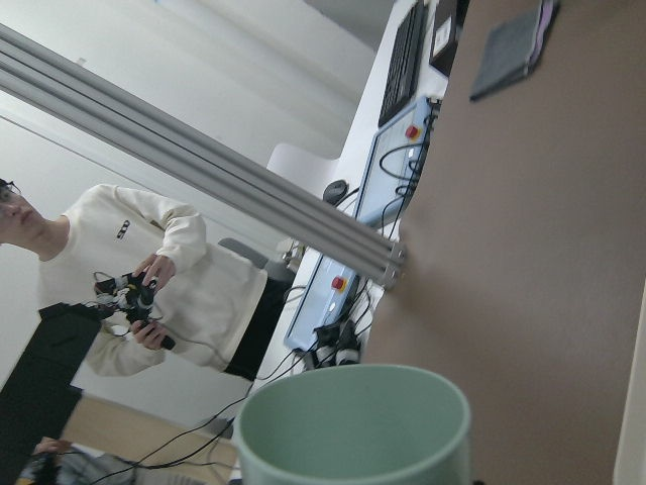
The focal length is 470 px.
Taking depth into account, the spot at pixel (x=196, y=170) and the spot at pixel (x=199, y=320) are 1041 mm apart.
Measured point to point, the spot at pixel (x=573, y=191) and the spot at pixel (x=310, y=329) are 672 mm apart.
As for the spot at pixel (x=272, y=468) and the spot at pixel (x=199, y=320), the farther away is the spot at pixel (x=199, y=320).
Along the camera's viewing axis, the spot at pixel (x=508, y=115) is 638 mm out.
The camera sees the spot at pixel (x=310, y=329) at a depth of 1037 mm.
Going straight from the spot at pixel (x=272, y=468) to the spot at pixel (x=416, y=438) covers 65 mm.
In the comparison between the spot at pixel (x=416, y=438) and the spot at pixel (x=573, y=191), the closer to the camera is the spot at pixel (x=416, y=438).
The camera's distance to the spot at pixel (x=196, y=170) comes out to 588 mm.
